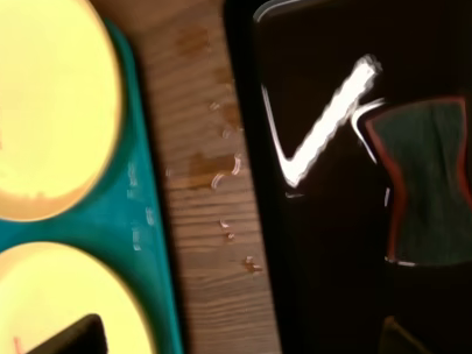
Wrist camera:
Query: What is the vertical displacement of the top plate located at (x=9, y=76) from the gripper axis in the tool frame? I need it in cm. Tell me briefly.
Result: Approximately 4 cm up.
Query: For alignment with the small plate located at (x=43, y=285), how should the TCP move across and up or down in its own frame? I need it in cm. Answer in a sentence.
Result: In the tool frame, pointing the fingers straight at the small plate located at (x=43, y=285) calls for a shift of 16 cm left and 12 cm down.
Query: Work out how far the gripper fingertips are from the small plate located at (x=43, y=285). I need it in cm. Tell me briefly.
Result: About 26 cm from the small plate located at (x=43, y=285).
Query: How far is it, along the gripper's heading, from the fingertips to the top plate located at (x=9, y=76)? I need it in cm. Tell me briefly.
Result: Around 23 cm forward.
